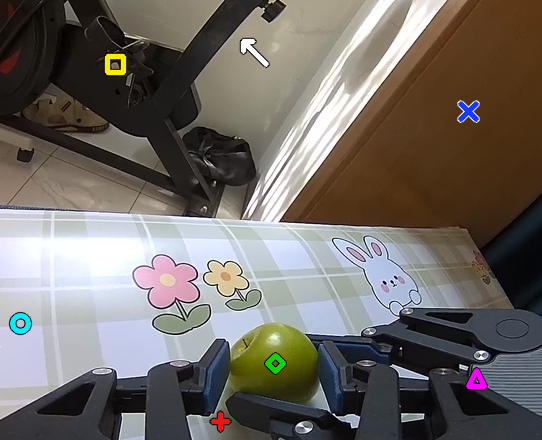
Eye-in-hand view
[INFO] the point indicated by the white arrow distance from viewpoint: 940 mm
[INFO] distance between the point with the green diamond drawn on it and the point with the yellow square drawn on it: 558 mm
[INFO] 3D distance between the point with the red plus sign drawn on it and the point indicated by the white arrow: 1007 mm
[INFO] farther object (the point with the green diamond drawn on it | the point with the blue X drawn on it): the point with the blue X drawn on it
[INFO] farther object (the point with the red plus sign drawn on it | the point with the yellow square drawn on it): the point with the yellow square drawn on it
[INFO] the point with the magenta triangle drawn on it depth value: 113 mm
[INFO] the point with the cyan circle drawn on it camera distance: 136 mm
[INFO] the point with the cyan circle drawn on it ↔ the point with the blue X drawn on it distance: 498 mm
